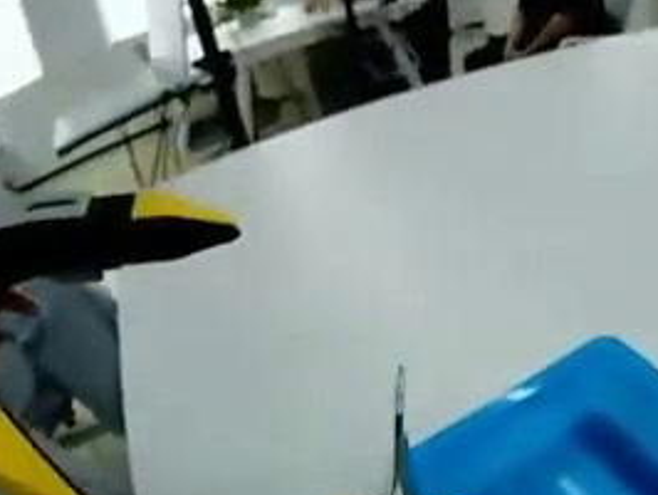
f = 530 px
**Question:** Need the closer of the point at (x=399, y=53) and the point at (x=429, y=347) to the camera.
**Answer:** The point at (x=429, y=347).

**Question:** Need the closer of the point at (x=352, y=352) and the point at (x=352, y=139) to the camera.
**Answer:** The point at (x=352, y=352).

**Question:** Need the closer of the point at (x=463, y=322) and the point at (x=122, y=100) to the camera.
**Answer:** The point at (x=463, y=322).

